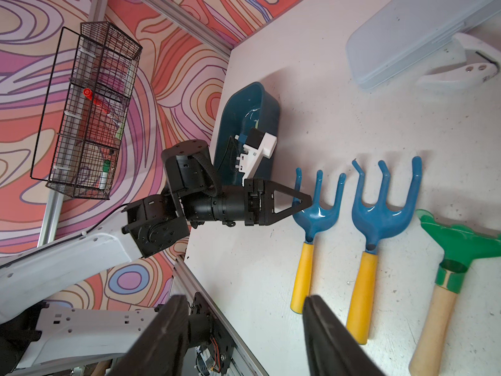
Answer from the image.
What's the horizontal offset of the yellow handle at x=304, y=270 from the tool tip in this view? Give it in m. Number only. Positive means left.
=> -0.085
How far is the yellow handle at x=304, y=270 beyond where the jaws currently end, along the gripper axis? Give it in m. Number only.
=> 0.182
